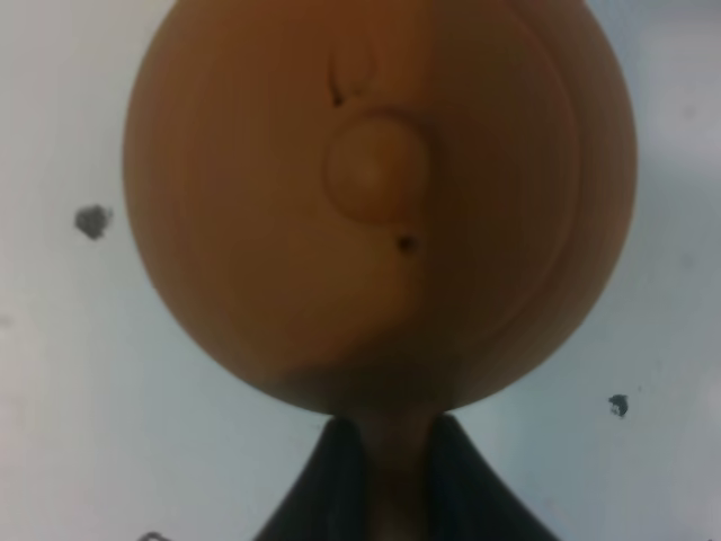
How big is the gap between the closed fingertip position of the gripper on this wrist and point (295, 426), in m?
0.102

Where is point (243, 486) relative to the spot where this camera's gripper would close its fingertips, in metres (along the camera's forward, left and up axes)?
(0.096, 0.041, -0.036)

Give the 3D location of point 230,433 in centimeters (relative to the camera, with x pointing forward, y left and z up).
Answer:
(21.3, 4.0, -5.0)

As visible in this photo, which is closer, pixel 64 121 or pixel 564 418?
pixel 64 121

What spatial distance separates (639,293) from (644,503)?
0.256ft

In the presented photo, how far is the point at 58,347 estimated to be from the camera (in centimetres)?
19.9

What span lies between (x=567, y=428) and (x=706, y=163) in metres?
0.106

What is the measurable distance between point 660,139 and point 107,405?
0.660 ft

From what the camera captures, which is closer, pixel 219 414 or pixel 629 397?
pixel 219 414

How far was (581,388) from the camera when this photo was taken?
23.9 cm

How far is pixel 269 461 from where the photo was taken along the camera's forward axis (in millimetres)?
217

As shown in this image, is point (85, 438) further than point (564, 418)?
No

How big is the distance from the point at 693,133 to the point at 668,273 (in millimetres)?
49

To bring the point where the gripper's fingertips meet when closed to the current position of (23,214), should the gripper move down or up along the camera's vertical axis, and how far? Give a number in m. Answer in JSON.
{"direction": "up", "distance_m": 0.048}

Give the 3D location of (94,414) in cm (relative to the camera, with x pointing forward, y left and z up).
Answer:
(20.4, 7.8, -4.1)

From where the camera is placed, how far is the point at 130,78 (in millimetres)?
196

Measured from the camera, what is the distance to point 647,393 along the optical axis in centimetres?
24.6

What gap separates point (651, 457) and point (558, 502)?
0.040 m

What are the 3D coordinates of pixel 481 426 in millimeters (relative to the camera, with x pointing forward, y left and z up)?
(232, -42, -52)

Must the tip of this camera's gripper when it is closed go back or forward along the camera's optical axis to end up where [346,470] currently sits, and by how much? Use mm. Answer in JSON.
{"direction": "back", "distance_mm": 24}

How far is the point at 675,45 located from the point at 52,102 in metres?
0.201

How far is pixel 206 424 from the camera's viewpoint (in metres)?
0.211

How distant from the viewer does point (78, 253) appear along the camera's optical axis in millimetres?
198

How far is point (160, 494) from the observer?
0.210 metres

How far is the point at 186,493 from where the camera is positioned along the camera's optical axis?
0.694 ft
